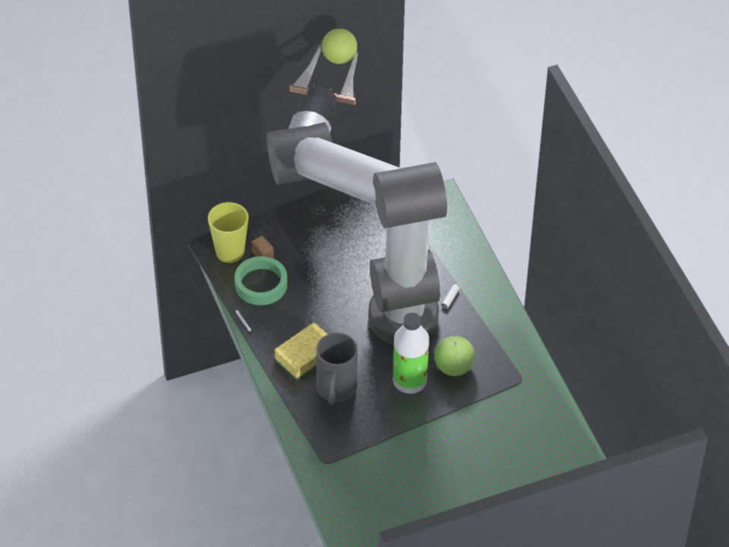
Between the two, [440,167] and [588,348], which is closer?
[588,348]

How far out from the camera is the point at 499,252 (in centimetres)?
542.0

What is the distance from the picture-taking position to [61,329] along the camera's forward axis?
5.268 meters

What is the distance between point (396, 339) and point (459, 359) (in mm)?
136

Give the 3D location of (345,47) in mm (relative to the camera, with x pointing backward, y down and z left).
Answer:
(-4420, -425, 36)

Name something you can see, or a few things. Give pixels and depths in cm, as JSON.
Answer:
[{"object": "mug", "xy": [336, 367], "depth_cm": 411.3}, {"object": "block", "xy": [262, 248], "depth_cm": 437.7}]

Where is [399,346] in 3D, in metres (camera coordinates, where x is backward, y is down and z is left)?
(-4.116, 0.127, -0.062)

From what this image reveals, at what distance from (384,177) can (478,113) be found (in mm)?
1741

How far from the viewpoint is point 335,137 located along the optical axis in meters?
4.778

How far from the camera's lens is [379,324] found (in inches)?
167.80

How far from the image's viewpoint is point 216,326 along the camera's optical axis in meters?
5.099

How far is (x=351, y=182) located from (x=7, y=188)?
164.4 cm

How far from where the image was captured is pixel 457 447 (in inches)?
162.91

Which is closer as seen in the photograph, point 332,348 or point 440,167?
point 332,348

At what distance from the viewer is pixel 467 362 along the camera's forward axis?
4.193 metres

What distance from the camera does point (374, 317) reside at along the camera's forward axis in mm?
4271

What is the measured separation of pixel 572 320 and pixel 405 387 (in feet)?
2.012

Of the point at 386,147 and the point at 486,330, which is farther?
the point at 386,147
